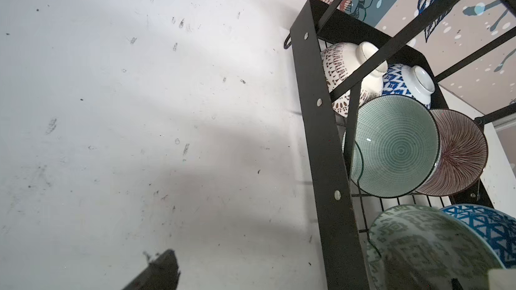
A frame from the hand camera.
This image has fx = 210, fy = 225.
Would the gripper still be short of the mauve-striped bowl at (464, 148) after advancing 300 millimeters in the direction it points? No
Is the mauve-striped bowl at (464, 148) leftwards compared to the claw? No
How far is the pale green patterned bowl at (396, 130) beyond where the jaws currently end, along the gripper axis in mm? Approx. 169 millimeters
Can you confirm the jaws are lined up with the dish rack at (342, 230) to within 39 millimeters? No
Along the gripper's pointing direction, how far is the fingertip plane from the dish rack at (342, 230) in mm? Approx. 69 millimeters
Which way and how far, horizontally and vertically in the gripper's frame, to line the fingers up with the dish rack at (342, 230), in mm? 58 millimeters to the right and 63 millimeters down
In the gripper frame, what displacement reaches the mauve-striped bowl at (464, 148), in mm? 265 millimeters to the right, 56 millimeters down and 192 millimeters forward
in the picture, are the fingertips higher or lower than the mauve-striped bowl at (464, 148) Lower
